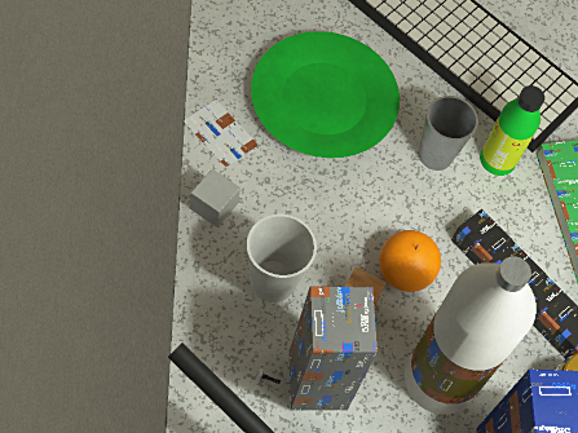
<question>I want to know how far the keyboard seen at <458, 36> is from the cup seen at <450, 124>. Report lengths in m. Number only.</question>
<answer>0.16</answer>
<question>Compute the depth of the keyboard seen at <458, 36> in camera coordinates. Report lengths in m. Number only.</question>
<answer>1.55</answer>
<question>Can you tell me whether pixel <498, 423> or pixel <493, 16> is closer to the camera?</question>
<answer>pixel <498, 423></answer>
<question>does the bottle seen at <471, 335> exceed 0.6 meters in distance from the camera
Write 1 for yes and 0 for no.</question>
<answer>1</answer>
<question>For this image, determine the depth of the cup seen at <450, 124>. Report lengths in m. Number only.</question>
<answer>1.45</answer>
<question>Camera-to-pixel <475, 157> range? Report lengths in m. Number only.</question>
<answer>1.49</answer>
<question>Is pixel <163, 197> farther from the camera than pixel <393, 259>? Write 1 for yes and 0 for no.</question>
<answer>1</answer>
